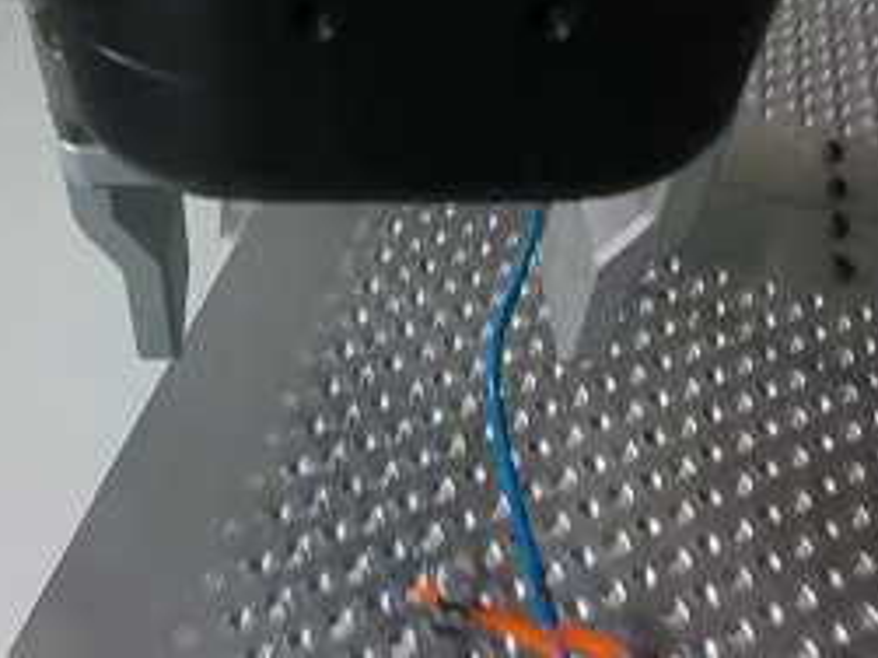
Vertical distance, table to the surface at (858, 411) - 0.0 centimeters
